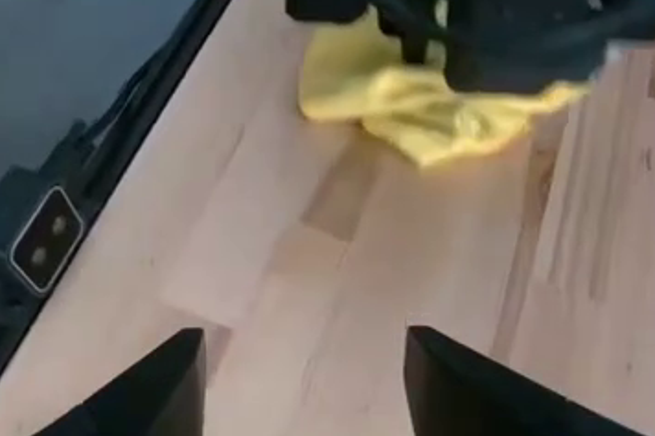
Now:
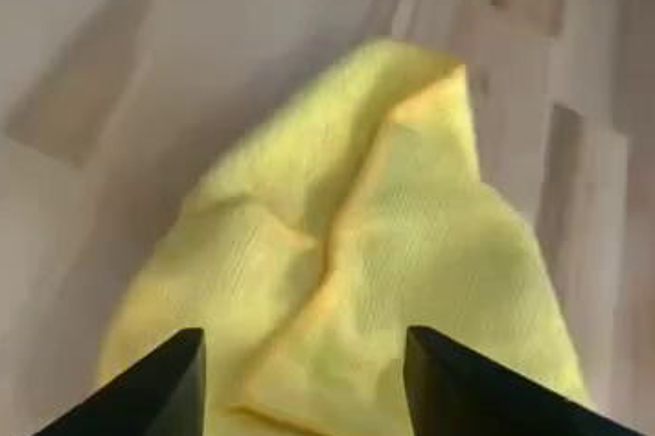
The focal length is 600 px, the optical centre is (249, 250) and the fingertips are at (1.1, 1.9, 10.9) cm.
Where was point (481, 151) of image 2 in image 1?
[647, 216]
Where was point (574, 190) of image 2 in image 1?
out of view
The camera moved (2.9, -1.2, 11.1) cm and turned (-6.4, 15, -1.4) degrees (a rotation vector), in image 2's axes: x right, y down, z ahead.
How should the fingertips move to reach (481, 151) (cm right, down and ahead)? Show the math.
In image 1: (647, 216)
Lens distortion: small, but there's too little parallax to triangulate reliably
Depth by eye ~ 26.1 cm
Right of the camera = (x - centre x) * depth / focal length = (481 - 249) * 26.1 / 600 = 10.1 cm
Down from the camera = (y - centre y) * depth / focal length = (151 - 250) * 26.1 / 600 = -4.3 cm
From the fingertips = (right, down, depth) - fingertips = (10.1, -4.3, 26.1) - (1.1, 1.9, 10.9) = (9.0, -6.2, 15.2) cm
Between the fingers? no
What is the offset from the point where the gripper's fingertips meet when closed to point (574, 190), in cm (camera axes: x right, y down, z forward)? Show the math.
In image 1: out of view, so can't triangulate
Depth by eye ~ 26.9 cm
Right of the camera = (x - centre x) * depth / focal length = (574 - 249) * 26.9 / 600 = 14.6 cm
Down from the camera = (y - centre y) * depth / focal length = (190 - 250) * 26.9 / 600 = -2.7 cm
From the fingertips = (right, down, depth) - fingertips = (14.6, -2.7, 26.9) - (1.1, 1.9, 10.9) = (13.5, -4.6, 16.0) cm
Between the fingers? no
